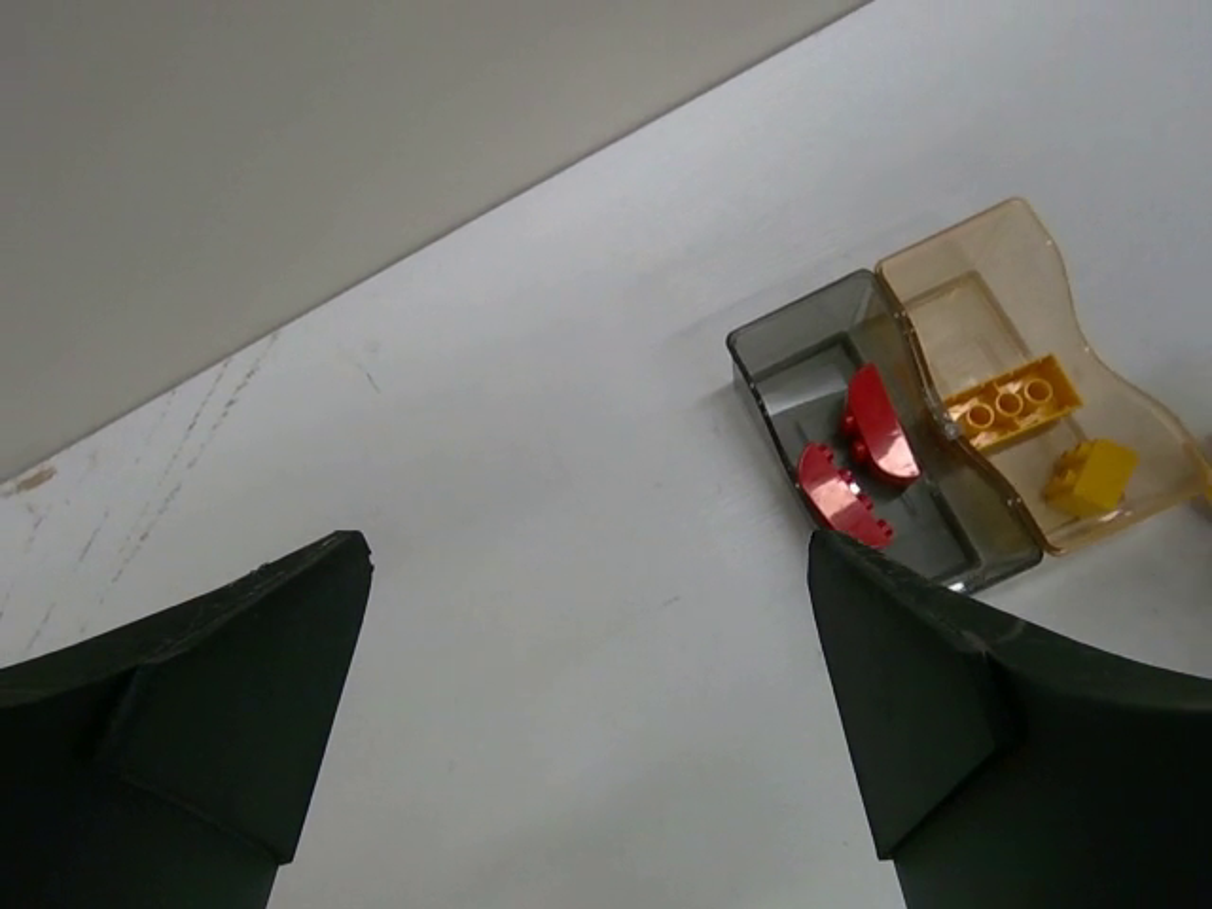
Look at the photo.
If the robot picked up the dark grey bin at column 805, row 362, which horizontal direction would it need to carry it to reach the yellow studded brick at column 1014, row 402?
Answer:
right
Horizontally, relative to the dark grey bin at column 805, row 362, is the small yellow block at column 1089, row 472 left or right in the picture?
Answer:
right
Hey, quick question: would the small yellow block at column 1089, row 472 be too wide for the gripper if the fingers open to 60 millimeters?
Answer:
no
